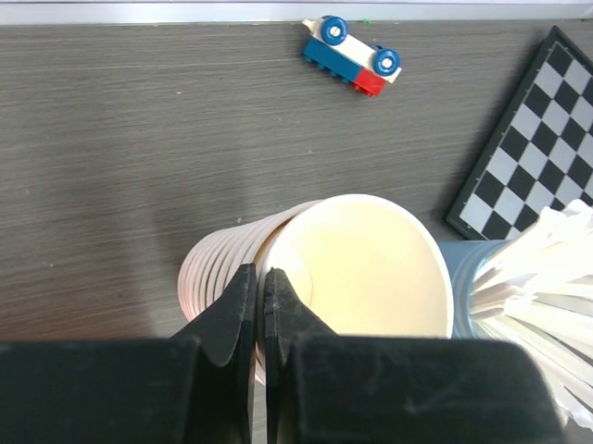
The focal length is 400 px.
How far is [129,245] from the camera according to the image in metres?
0.38

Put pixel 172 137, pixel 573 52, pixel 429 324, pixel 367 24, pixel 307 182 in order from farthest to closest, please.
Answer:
pixel 573 52 > pixel 367 24 > pixel 307 182 > pixel 172 137 > pixel 429 324

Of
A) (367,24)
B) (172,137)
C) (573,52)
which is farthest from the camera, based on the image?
(573,52)

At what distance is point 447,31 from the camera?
20.61 inches

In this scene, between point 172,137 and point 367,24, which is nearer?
point 172,137

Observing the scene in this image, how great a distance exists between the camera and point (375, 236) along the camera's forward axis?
0.592 feet

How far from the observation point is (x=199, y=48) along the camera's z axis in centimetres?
41.4

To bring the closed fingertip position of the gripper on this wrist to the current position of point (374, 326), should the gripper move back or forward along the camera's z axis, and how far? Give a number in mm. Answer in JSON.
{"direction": "forward", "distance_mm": 42}

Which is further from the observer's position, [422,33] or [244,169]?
[422,33]

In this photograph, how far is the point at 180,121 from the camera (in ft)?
1.32

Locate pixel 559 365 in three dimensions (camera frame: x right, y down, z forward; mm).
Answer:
(198, 109, 315)

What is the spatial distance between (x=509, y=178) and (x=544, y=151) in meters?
0.07

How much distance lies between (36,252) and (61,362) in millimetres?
392

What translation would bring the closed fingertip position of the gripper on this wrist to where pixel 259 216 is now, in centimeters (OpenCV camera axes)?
(-2.6, -2.4, 27.9)

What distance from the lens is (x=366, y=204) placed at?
0.16m

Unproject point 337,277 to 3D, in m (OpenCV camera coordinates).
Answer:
(0.021, 0.028, 0.206)

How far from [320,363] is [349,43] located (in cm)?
43.9

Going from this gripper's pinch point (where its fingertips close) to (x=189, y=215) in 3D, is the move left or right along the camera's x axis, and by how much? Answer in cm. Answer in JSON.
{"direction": "left", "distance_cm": 9.6}

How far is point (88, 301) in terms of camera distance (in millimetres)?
367

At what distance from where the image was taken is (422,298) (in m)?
0.17

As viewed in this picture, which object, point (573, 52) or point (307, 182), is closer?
point (307, 182)

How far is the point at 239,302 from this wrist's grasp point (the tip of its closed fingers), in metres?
0.05

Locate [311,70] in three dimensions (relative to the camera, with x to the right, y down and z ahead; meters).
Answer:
(0.017, -0.172, 0.456)

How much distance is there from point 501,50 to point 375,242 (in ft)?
1.64

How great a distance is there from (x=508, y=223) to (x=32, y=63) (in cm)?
55.7

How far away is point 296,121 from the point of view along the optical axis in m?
0.45

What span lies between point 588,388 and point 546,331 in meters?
0.05
